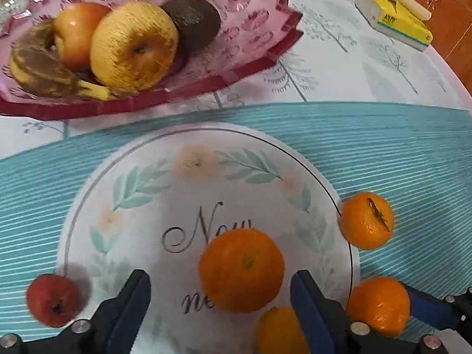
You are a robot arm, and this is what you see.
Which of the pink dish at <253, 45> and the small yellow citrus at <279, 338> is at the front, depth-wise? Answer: The small yellow citrus
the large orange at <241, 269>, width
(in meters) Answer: Around 0.045 m
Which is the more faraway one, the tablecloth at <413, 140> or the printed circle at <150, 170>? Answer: The tablecloth
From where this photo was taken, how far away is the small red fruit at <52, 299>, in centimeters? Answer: Around 11.5 cm
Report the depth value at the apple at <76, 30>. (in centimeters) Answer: Around 14.9 cm
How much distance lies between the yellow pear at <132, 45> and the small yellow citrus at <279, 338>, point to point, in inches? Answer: Around 7.8 in
